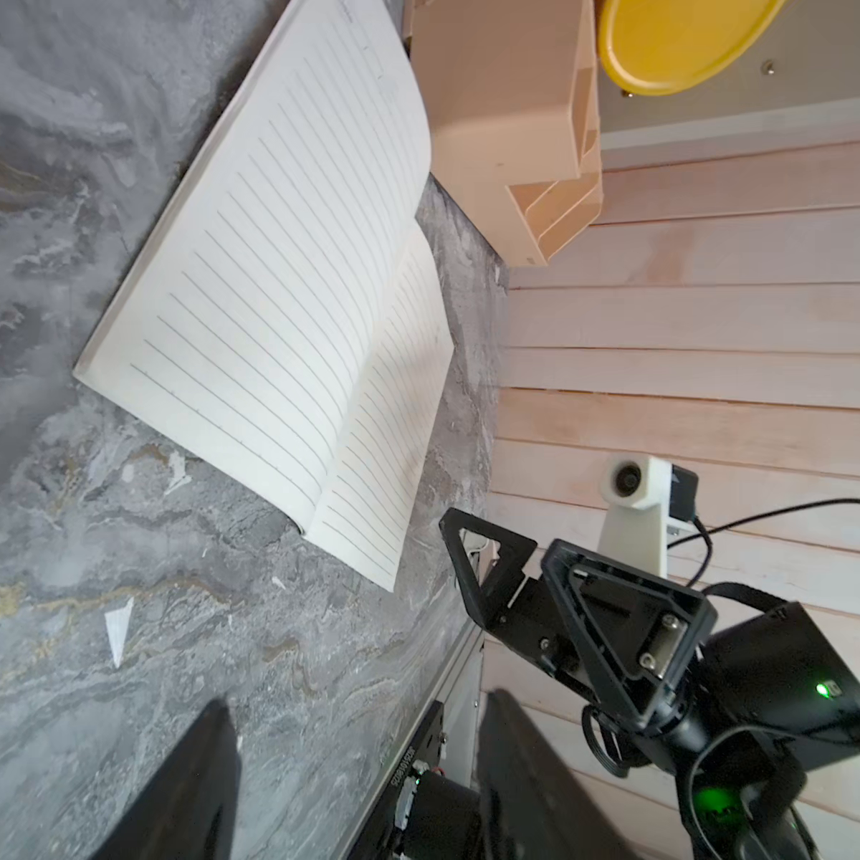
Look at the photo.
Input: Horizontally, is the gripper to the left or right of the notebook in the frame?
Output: Right
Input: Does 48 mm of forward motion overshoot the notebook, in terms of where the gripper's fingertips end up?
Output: Nope
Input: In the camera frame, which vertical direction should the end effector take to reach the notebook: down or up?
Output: Up
